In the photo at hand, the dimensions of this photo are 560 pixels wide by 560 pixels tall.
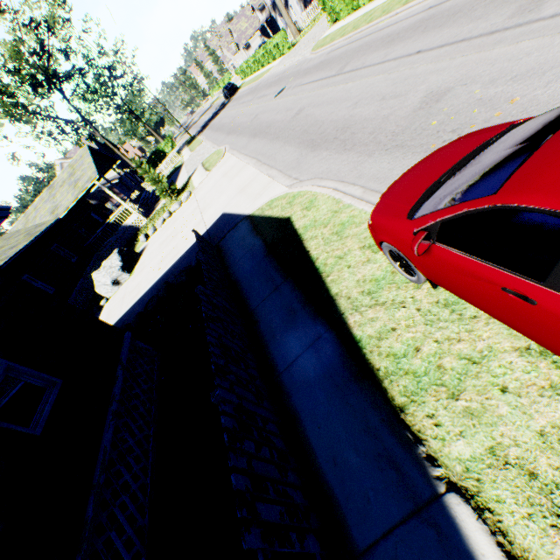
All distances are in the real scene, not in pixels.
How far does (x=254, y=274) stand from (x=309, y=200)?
234 cm

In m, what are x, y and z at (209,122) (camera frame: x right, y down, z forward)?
(-10.59, -23.74, 42.09)

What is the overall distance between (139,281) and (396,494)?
13.5m

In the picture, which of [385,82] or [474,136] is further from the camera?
[385,82]

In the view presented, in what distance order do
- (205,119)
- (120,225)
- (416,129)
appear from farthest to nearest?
(205,119) → (120,225) → (416,129)

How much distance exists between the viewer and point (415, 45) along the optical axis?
8.91 meters

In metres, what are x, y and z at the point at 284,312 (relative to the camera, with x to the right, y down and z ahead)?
(0.09, 0.60, 5.14)

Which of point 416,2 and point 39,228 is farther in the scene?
point 39,228

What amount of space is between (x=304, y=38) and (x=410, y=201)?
3442 cm

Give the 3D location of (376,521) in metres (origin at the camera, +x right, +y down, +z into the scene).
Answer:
(0.89, 2.23, 2.58)

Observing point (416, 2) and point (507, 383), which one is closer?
point (507, 383)

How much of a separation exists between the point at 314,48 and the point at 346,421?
2498cm

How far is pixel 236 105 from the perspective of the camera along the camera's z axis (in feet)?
104

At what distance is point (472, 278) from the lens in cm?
241

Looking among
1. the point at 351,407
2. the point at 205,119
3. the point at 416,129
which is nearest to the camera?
the point at 351,407

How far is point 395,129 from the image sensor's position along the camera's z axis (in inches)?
262

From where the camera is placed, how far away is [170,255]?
12.6 meters

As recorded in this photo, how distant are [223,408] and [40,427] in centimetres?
315

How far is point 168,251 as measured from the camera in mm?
13250

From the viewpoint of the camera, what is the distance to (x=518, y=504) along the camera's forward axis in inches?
83.2

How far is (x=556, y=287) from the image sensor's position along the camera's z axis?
1813 mm

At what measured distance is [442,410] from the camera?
2754mm

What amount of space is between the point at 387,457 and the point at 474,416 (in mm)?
919
